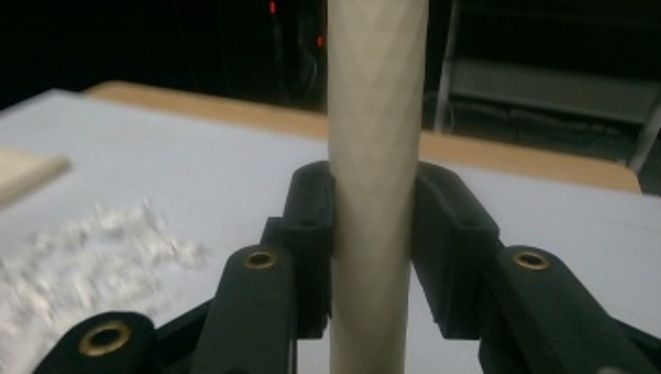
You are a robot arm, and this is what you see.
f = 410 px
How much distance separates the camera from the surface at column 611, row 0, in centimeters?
98.1 centimeters or so.

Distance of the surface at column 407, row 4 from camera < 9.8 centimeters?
yes

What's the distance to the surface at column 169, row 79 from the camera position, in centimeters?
About 147.5 centimeters.

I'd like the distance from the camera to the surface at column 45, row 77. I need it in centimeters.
114.5 centimeters.

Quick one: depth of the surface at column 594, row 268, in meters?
Estimated at 0.307 meters.

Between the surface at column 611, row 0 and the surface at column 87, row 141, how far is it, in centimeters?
Around 117.4 centimeters.

